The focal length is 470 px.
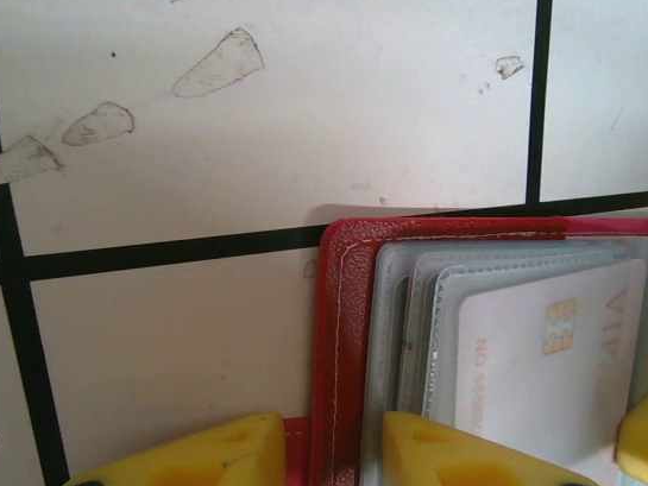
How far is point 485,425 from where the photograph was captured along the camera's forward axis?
3.63 inches

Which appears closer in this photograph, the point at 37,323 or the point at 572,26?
the point at 37,323

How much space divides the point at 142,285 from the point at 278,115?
0.121ft

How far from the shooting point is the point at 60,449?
7.8 cm

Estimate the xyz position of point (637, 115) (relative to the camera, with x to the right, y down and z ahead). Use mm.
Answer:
(73, -30, 109)

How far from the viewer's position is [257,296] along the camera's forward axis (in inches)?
3.37

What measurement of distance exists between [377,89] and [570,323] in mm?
62

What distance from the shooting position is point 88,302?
76mm

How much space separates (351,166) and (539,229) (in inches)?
1.77

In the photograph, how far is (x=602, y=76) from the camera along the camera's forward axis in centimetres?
10.4

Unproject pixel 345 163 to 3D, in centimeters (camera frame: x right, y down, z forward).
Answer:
(0.4, -1.5, 8.7)

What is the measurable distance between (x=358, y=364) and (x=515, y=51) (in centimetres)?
7.0

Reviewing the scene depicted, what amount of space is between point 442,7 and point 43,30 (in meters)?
0.07

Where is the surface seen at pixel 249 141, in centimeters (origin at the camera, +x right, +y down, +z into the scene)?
(-1.3, -1.7, 8.0)

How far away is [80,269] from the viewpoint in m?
0.07

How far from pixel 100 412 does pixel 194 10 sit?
6.8cm

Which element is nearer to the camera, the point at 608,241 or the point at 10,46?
the point at 10,46

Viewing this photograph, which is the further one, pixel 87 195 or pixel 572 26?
pixel 572 26

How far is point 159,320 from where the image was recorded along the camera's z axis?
0.08 meters

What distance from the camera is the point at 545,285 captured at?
0.304 feet

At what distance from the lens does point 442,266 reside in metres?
0.09
